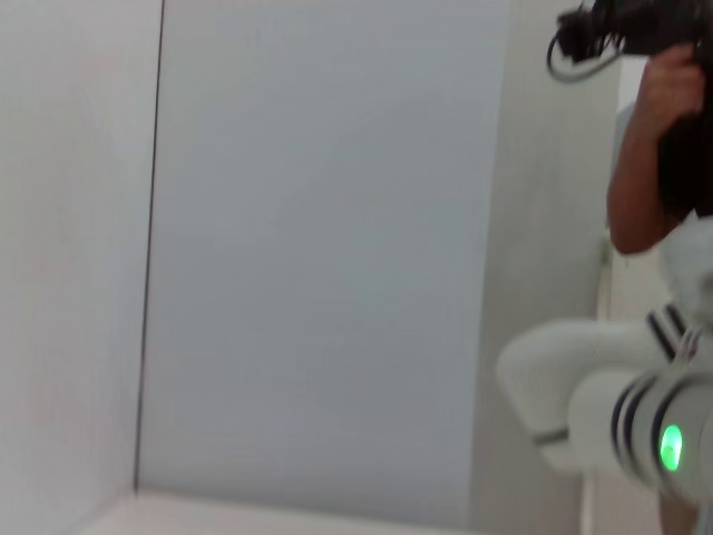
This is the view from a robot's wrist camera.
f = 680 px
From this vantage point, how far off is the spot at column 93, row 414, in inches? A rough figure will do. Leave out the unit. 31
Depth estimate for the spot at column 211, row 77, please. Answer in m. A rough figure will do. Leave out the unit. 0.84
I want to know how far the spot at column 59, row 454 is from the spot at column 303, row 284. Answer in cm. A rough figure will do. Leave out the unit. 33
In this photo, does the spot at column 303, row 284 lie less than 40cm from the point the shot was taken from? no
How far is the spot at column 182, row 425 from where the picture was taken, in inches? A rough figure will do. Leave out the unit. 34
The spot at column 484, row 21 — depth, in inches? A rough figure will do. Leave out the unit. 30
